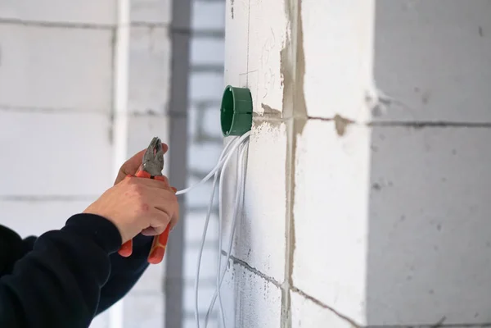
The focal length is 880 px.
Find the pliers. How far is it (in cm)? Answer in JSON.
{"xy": [150, 173], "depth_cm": 128.9}
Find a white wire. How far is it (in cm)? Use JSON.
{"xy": [217, 166], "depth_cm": 132.9}
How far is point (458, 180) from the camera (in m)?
0.966
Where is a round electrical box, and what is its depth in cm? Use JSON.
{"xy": [236, 111], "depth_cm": 126.9}
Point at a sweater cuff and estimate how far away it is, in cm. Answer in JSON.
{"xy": [95, 230], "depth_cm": 113.5}
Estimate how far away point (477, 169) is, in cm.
96.9
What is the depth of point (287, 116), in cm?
113.3
